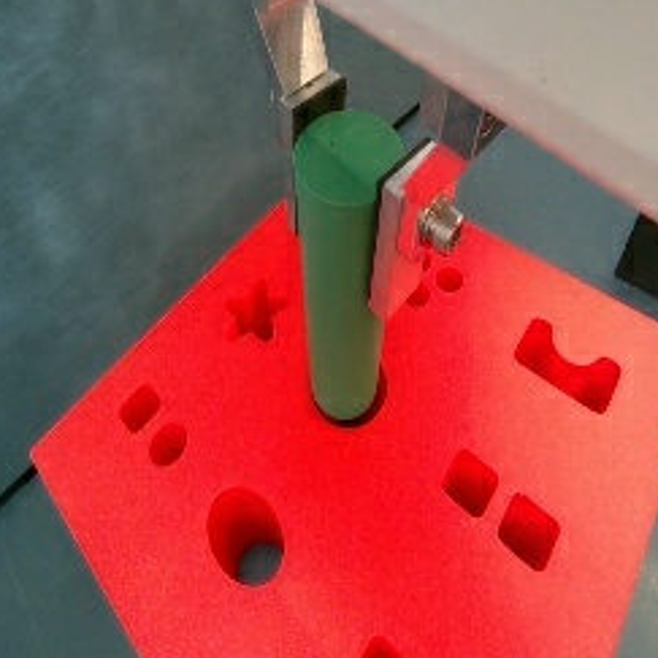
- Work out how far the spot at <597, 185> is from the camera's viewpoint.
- approx. 33.8 cm
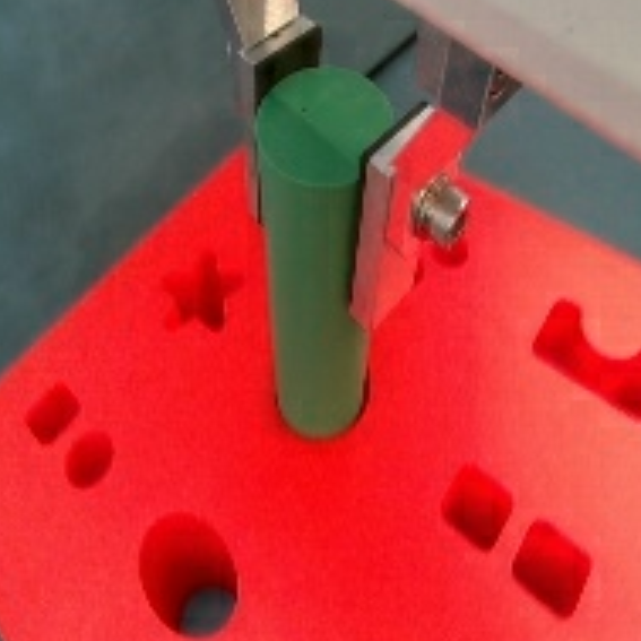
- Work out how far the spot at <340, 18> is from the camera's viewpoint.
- approx. 38.0 cm
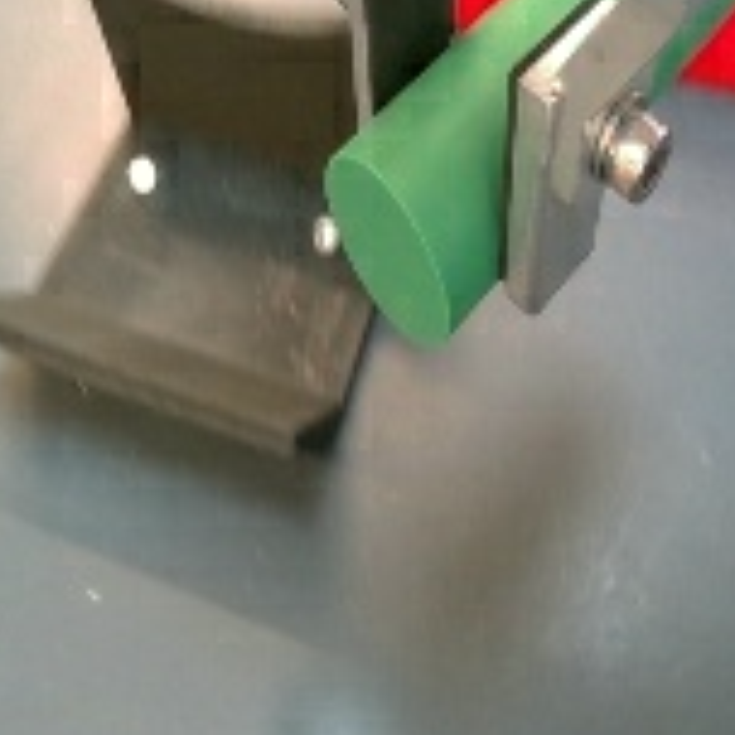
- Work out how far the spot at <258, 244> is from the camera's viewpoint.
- approx. 28.0 cm
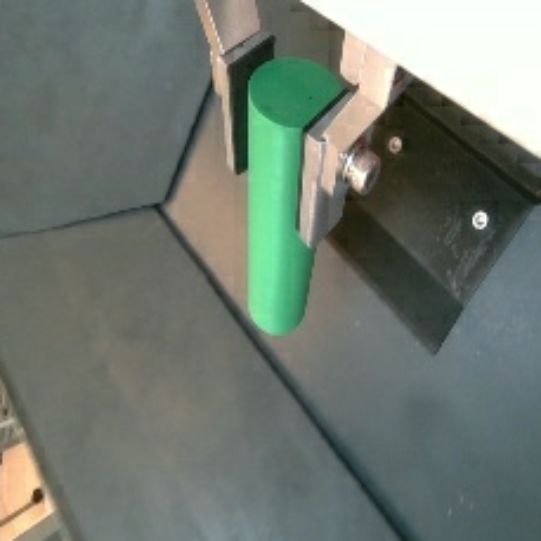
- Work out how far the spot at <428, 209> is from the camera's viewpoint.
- approx. 28.7 cm
